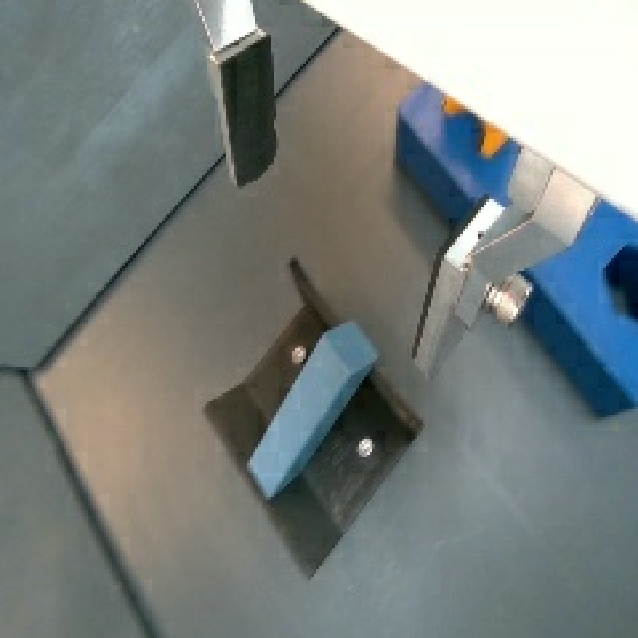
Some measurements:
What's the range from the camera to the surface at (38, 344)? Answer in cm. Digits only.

36.8

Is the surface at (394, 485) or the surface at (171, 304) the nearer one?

surface at (394, 485)

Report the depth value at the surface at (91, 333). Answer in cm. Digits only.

37.6

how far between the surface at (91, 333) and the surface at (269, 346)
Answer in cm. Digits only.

16.9

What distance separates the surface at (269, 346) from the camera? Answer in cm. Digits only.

35.1

